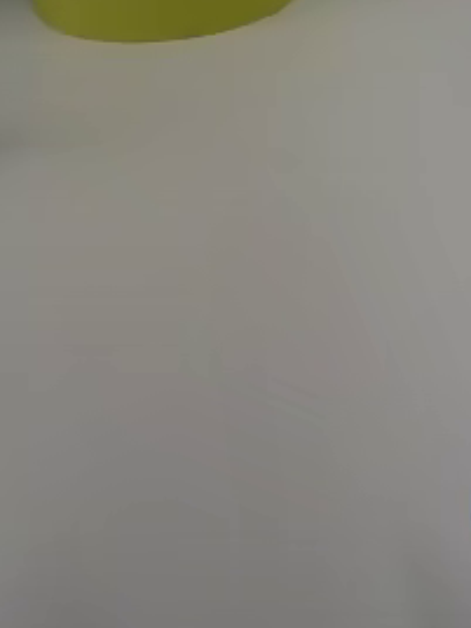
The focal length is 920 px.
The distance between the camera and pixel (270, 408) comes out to 26 centimeters.
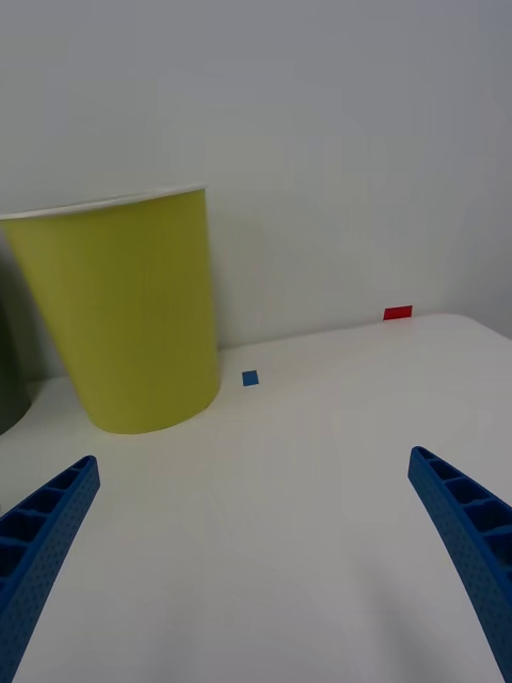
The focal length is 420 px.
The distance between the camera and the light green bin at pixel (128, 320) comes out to 38 centimeters.
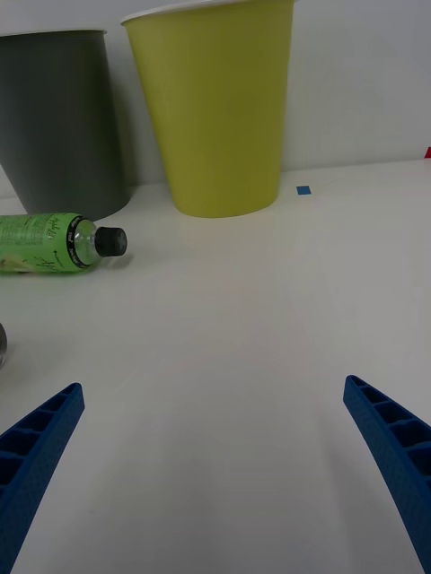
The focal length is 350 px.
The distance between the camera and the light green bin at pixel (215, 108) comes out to 39 centimeters.
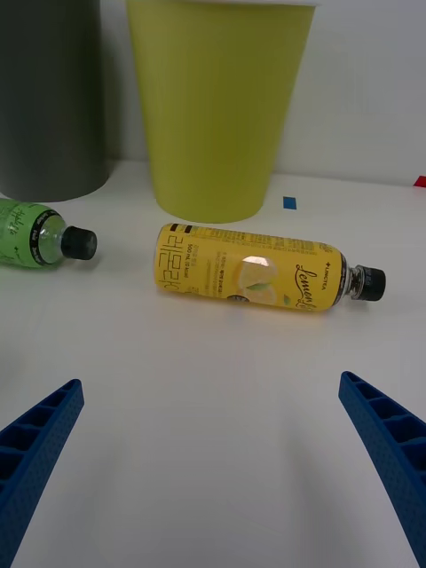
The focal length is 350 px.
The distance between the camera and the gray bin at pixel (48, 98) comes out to 39 centimeters.
